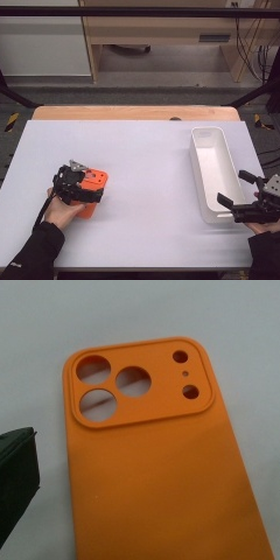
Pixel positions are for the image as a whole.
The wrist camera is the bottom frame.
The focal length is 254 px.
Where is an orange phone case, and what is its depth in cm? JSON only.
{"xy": [161, 455], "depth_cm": 11.2}
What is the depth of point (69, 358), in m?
0.129
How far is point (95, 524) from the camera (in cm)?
10.2
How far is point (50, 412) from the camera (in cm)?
12.9
